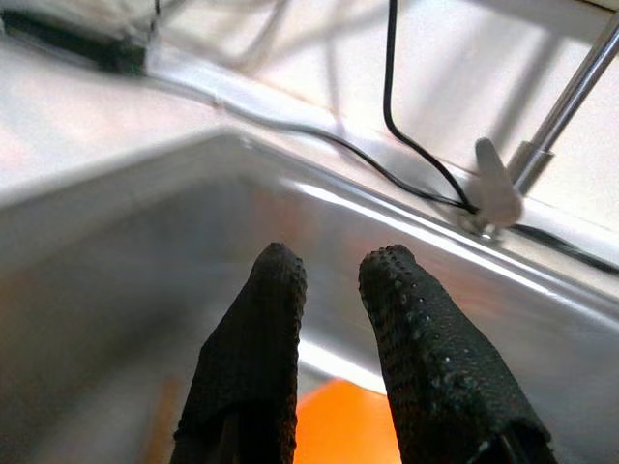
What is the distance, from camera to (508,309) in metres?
0.323

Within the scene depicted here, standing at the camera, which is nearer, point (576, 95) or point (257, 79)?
point (576, 95)

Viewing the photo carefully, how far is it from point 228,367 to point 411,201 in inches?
13.29

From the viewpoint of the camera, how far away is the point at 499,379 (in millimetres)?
58

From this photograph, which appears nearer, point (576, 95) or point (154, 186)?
point (154, 186)

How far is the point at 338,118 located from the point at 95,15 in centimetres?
30.8

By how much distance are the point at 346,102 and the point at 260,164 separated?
14.2 centimetres

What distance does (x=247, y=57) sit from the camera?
1.400ft

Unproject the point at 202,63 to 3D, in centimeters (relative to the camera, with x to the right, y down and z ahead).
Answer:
(-12.4, -18.8, 44.0)

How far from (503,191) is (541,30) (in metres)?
0.161

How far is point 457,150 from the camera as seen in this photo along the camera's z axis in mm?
400

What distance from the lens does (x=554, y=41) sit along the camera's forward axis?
1.115 ft

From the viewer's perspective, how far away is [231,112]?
0.425 metres

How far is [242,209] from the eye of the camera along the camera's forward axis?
0.317 meters

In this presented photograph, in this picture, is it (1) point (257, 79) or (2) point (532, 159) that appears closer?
(2) point (532, 159)

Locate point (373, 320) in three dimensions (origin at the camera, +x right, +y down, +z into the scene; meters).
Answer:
(0.015, 0.022, 0.087)

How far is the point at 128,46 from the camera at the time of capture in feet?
1.340

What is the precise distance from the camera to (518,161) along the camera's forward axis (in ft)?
1.076

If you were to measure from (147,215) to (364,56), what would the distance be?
0.275 meters

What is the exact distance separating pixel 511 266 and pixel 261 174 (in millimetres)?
225

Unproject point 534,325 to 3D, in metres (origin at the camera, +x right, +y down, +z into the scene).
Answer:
(0.191, 0.084, 0.321)

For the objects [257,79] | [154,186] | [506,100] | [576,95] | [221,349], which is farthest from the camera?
[257,79]

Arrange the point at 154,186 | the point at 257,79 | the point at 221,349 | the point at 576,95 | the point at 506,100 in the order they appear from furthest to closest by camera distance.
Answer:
the point at 257,79
the point at 506,100
the point at 576,95
the point at 154,186
the point at 221,349
